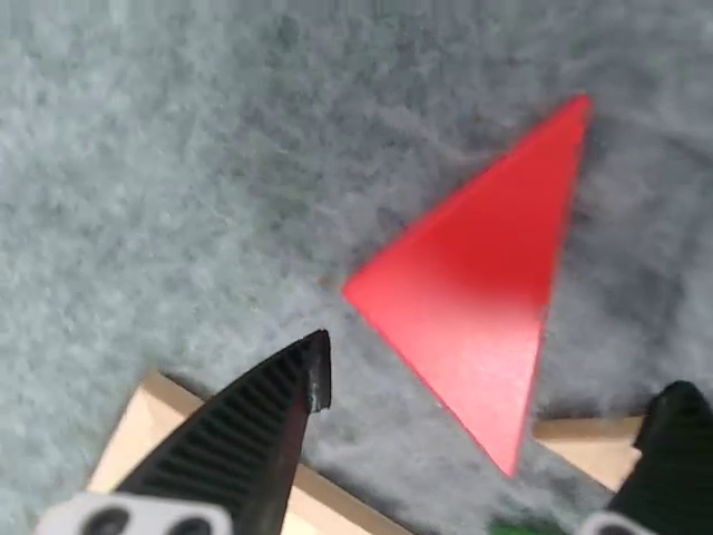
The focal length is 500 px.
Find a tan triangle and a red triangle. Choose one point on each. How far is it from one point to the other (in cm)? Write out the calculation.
Tan triangle: at (595, 445), depth: about 12.0 cm
Red triangle: at (457, 292), depth: about 11.7 cm
Difference in the image plane: about 5.0 cm
Depth difference = 12.0 - 11.7 = 0.3 cm
Total distance = sqrt(difference in the image plane^2 + depth difference^2) = sqrt(5.0^2 + 0.3^2) = 5.0 cm
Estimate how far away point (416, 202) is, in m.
0.12
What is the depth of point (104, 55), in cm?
12.5
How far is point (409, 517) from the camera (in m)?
0.15
